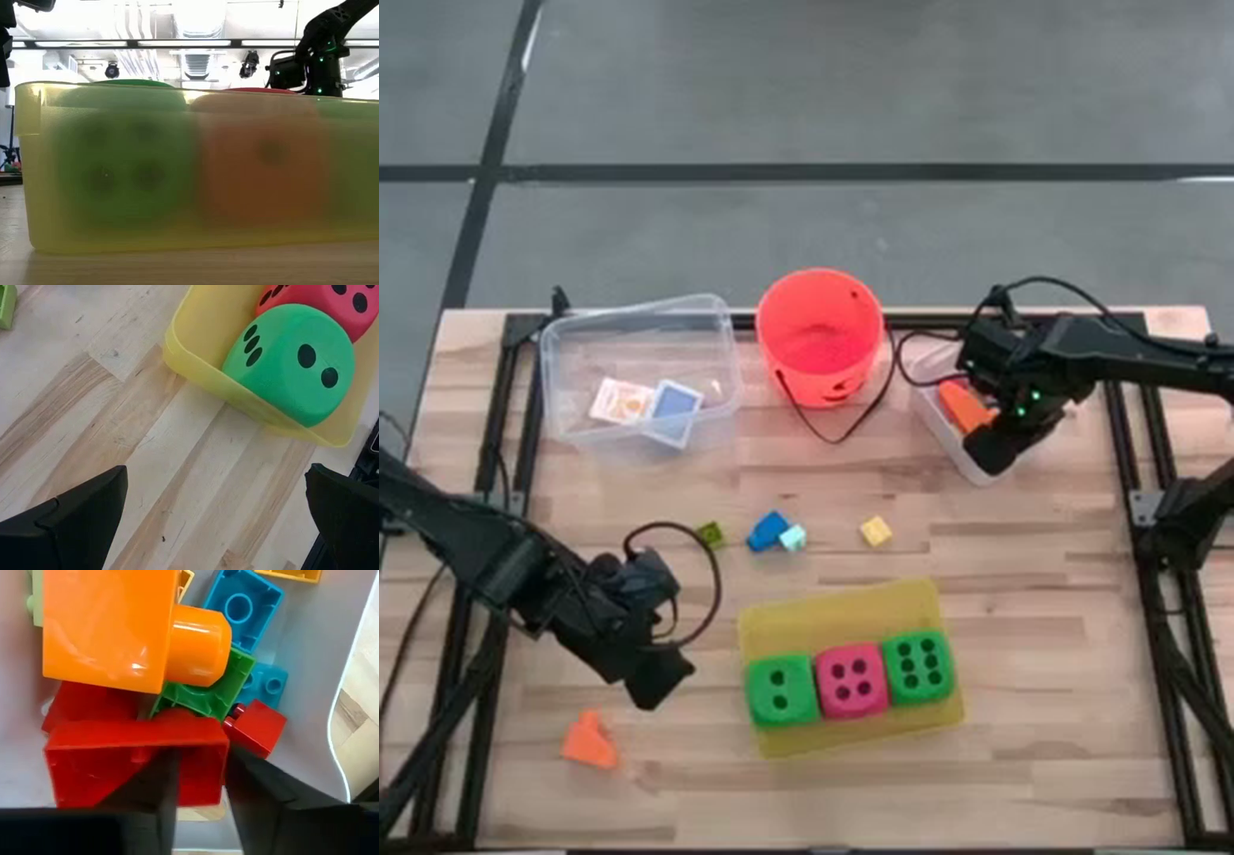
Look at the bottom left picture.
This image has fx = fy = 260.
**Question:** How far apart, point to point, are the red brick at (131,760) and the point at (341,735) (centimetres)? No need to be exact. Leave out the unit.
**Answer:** 16

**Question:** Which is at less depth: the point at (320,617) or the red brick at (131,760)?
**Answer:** red brick at (131,760)

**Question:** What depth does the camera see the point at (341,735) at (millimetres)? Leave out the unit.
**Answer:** 185

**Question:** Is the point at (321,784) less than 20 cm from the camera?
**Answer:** yes

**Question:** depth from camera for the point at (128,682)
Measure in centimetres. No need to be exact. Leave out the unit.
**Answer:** 8

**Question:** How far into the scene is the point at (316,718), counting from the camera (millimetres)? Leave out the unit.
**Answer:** 117

